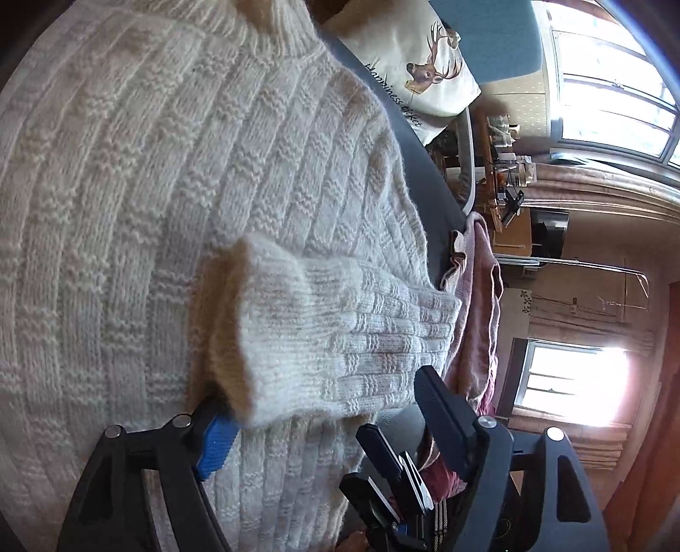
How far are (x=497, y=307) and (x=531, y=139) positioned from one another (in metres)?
1.232

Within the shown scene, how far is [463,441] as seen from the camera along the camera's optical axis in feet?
0.215

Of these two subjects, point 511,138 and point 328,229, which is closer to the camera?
point 328,229

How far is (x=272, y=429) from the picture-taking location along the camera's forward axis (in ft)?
0.404

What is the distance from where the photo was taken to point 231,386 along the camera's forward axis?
9.3 centimetres

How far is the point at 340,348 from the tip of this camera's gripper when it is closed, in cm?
2.0

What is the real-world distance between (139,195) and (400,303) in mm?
182

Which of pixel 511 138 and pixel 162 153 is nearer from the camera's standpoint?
pixel 162 153

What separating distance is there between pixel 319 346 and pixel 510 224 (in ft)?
7.485

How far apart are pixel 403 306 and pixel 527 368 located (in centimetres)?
312.4

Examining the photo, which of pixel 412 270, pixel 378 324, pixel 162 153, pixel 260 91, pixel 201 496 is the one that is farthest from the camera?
pixel 412 270

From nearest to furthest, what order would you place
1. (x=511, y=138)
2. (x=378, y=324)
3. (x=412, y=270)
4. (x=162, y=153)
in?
1. (x=162, y=153)
2. (x=378, y=324)
3. (x=412, y=270)
4. (x=511, y=138)

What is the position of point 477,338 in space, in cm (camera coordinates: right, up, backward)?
(30.7, -9.0, -50.0)

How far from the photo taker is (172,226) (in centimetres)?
7.7

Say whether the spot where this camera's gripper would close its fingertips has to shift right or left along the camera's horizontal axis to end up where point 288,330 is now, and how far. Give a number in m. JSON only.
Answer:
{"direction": "left", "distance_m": 0.021}

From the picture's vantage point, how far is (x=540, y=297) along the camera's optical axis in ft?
7.341

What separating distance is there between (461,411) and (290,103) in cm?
16.0

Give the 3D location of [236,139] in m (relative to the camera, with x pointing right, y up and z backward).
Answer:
(-0.042, 0.067, -0.091)

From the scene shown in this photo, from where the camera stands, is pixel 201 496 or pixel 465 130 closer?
pixel 201 496

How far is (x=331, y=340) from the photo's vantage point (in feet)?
0.469

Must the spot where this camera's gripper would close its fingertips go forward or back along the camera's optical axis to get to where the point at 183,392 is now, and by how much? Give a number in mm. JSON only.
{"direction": "back", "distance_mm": 46}

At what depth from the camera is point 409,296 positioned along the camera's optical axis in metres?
0.214

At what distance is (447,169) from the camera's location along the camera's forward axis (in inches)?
54.37

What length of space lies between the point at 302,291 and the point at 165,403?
0.078m

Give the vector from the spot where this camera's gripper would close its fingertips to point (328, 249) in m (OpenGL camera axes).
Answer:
(-0.003, 0.062, -0.019)

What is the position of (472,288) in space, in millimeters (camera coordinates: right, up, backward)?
(293, 16, -502)

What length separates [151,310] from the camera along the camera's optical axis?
0.074 metres
